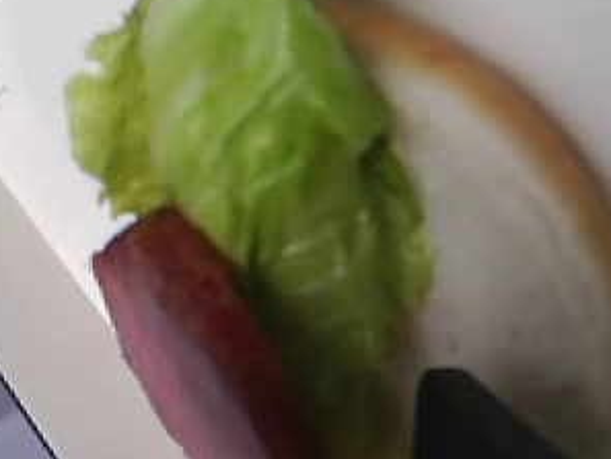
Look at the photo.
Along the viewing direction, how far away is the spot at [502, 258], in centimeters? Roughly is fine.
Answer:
Close to 13 centimeters.
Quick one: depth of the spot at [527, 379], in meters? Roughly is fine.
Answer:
About 0.13 meters.
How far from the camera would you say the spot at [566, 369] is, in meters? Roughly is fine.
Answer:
It's 0.13 meters away.
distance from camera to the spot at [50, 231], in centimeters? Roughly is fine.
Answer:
Maybe 23 centimeters.
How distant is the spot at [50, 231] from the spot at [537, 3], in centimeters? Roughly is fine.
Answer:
Straight line: 14 centimeters.
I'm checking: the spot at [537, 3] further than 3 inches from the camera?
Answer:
Yes
